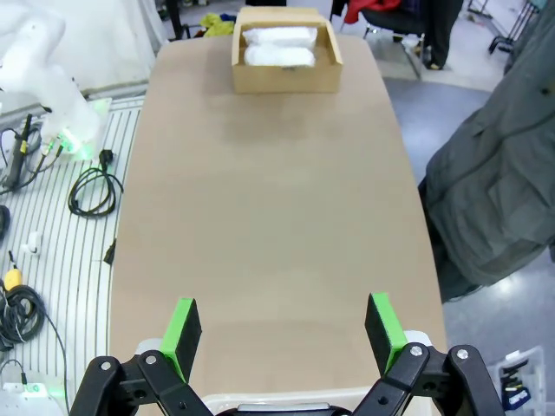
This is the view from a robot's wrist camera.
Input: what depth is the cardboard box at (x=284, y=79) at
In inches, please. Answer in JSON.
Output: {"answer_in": 26.0}
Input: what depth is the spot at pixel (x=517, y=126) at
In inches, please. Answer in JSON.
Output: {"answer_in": 16.1}
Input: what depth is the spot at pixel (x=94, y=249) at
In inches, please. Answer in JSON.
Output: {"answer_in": 26.7}
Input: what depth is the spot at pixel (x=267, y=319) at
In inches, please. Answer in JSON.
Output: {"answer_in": 19.7}
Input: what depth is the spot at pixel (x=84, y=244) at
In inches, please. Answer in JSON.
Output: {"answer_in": 26.9}
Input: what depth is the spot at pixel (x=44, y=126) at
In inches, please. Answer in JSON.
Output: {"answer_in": 27.9}
